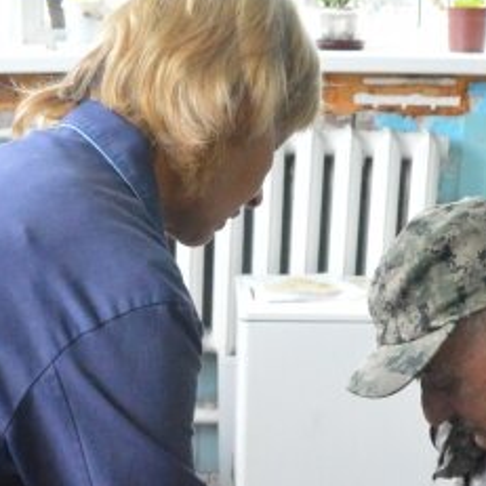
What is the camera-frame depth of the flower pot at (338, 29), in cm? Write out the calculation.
Edges: (317, 41), (363, 41)
True size across the line of sight ≈ 13.3 cm
Apparent size = 363 - 317 = 46 px
Focal length ≈ 1070 px
Depth = focal length * true size / apparent size = 1070 * 13.3 / 46 = 309.4 cm
